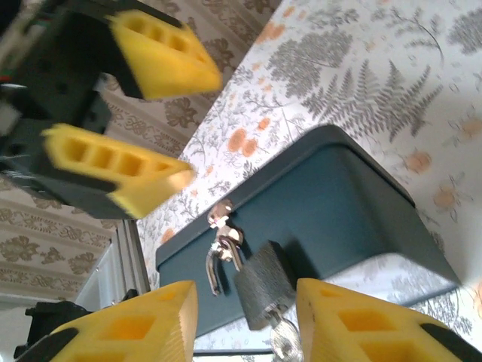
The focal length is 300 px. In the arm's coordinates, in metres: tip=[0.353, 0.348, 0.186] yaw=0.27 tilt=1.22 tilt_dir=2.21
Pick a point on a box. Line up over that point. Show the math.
Box: at (316, 204)
Where the gripper would land: (426, 341)
Offset right in the image ≈ 0.007 m, ignoring height (the point only appears left of the landing spot because of the viewpoint)
Offset up in the image ≈ 0.049 m
Image right, in the arm's axes = (cos(yaw), sin(yaw)) = (cos(0.27), sin(0.27)) = (0.964, 0.267)
Image up, in the arm's axes = (-sin(yaw), cos(yaw)) = (-0.267, 0.964)
Move = offset right × image right + offset up × image up = 0.007 × (0.964, 0.267) + 0.049 × (-0.267, 0.964) = (-0.006, 0.049) m
New position = tip + move = (0.353, 0.348) + (-0.006, 0.049) = (0.347, 0.397) m
Distance to move = √((-0.006)² + 0.049²) = 0.049 m
Lined up before moving (within 0.02 m)? 0.049 ≥ 0.02, so no
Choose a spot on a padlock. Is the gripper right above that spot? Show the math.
Padlock: at (263, 285)
Where the gripper would land: (426, 341)
Offset right in the image ≈ -0.019 m
Offset up in the image ≈ 0.014 m
Image right, in the arm's axes = (cos(yaw), sin(yaw)) = (cos(0.27), sin(0.27)) = (0.964, 0.267)
Image up, in the arm's axes = (-sin(yaw), cos(yaw)) = (-0.267, 0.964)
Move = offset right × image right + offset up × image up = -0.019 × (0.964, 0.267) + 0.014 × (-0.267, 0.964) = (-0.022, 0.008) m
New position = tip + move = (0.353, 0.348) + (-0.022, 0.008) = (0.331, 0.356) m
Distance to move = √((-0.022)² + 0.008²) = 0.023 m
Lined up (within 0.02 m)? 0.023 ≥ 0.02, so no
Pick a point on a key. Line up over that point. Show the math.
Key: at (282, 337)
Where the gripper would land: (426, 341)
Offset right in the image ≈ -0.017 m
Offset up in the image ≈ -0.007 m
Image right, in the arm's axes = (cos(yaw), sin(yaw)) = (cos(0.27), sin(0.27)) = (0.964, 0.267)
Image up, in the arm's axes = (-sin(yaw), cos(yaw)) = (-0.267, 0.964)
Move = offset right × image right + offset up × image up = -0.017 × (0.964, 0.267) + (-0.007) × (-0.267, 0.964) = (-0.015, -0.011) m
New position = tip + move = (0.353, 0.348) + (-0.015, -0.011) = (0.338, 0.337) m
Distance to move = √((-0.015)² + (-0.011)²) = 0.019 m
Lined up before moving (within 0.02 m)? 0.019 < 0.02, so yes
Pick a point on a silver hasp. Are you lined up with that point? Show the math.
Silver hasp: at (221, 245)
Where the gripper would land: (426, 341)
Offset right in the image ≈ -0.055 m
Offset up in the image ≈ 0.045 m
Image right, in the arm's axes = (cos(yaw), sin(yaw)) = (cos(0.27), sin(0.27)) = (0.964, 0.267)
Image up, in the arm's axes = (-sin(yaw), cos(yaw)) = (-0.267, 0.964)
Move = offset right × image right + offset up × image up = -0.055 × (0.964, 0.267) + 0.045 × (-0.267, 0.964) = (-0.065, 0.029) m
New position = tip + move = (0.353, 0.348) + (-0.065, 0.029) = (0.288, 0.377) m
Distance to move = √((-0.065)² + 0.029²) = 0.071 m
Lined up (within 0.02 m)? 0.071 ≥ 0.02, so no
